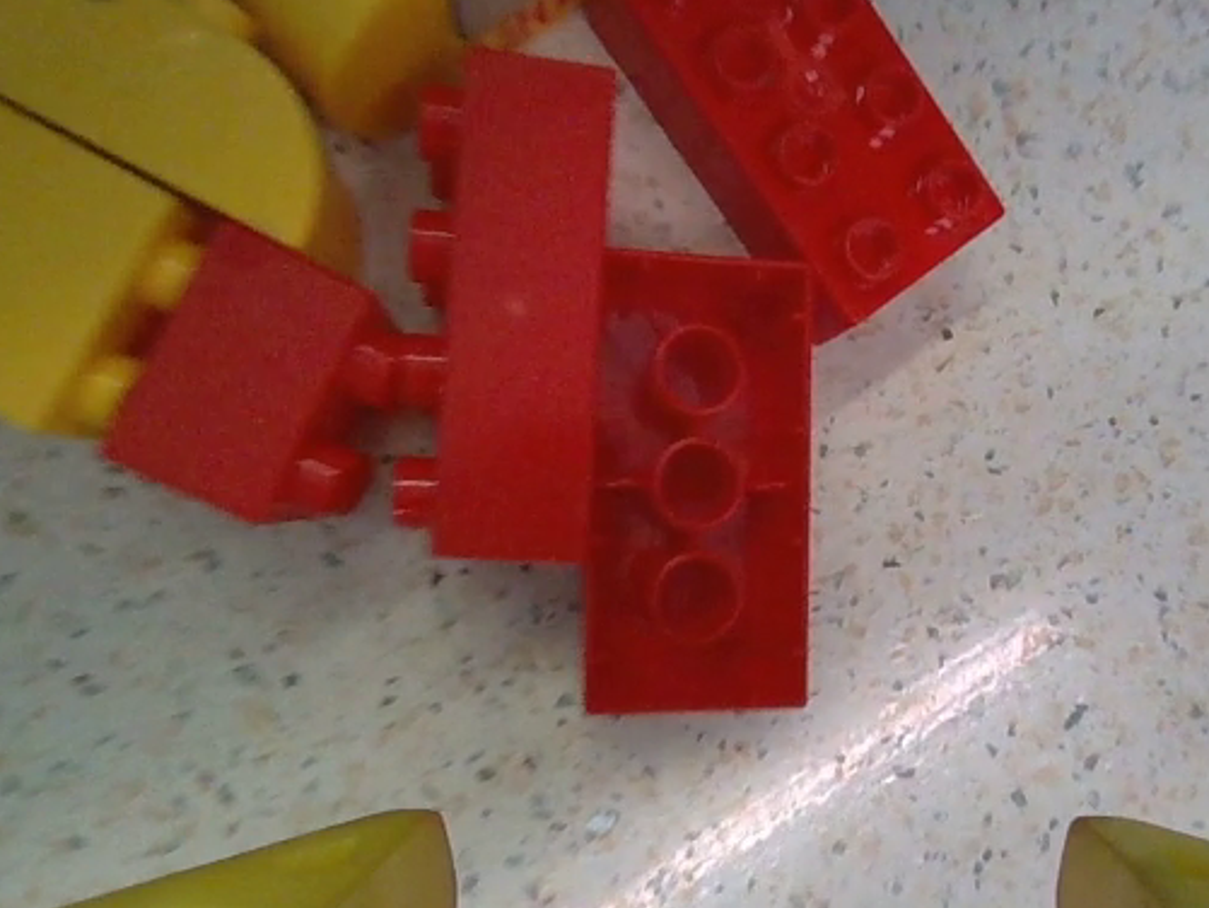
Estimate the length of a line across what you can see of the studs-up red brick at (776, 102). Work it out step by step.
Physical span ≈ 3.5 cm
Opposite edges: (690, 163), (884, 28)
Apparent span = √((884 - 690)² + (163 - 28)²) = 236 px
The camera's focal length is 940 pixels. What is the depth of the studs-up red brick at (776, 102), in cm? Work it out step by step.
Distance = focal length × physical span / apparent span = 940 × 3.5 / 236 = 13.9 cm
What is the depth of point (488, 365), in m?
0.116
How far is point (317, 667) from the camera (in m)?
0.142
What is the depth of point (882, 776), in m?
0.162
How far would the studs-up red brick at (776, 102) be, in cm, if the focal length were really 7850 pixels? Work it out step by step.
Distance = focal length × physical span / apparent span = 7850 × 3.5 / 236 = 116.4 cm
